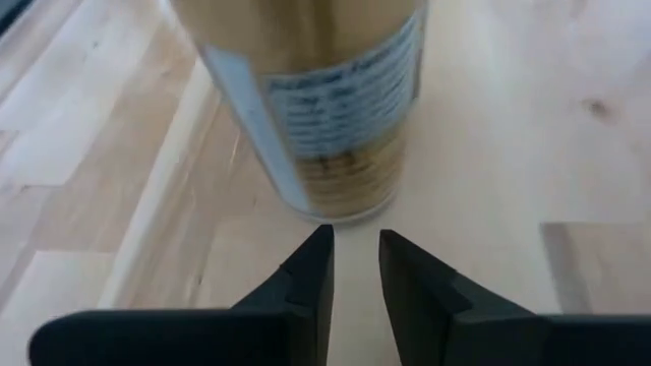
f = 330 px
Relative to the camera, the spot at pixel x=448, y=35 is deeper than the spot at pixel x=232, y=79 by 4.7 in.
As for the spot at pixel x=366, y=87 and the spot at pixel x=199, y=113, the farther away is the spot at pixel x=199, y=113.
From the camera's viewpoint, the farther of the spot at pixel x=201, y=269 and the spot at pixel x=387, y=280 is the spot at pixel x=201, y=269.
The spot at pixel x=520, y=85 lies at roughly 6.5 in from the camera.
